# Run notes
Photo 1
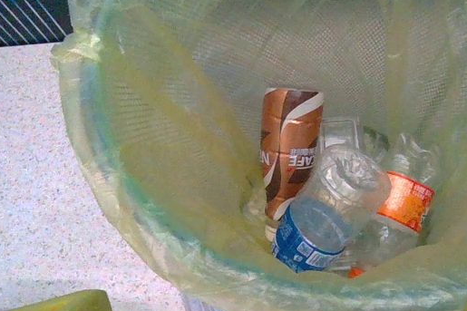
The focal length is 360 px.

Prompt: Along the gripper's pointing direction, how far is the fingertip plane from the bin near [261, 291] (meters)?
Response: 0.018

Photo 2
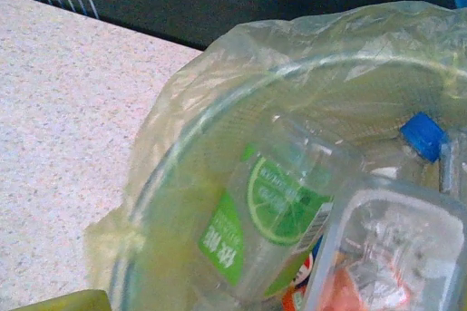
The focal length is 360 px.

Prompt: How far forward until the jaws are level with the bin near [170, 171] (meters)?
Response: 0.068

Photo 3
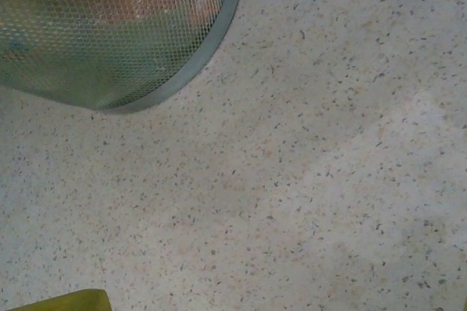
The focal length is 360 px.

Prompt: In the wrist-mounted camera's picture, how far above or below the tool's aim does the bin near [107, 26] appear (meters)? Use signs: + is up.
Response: 0.058

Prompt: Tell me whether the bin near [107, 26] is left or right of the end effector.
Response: left

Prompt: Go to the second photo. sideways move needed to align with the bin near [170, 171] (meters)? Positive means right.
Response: -0.049

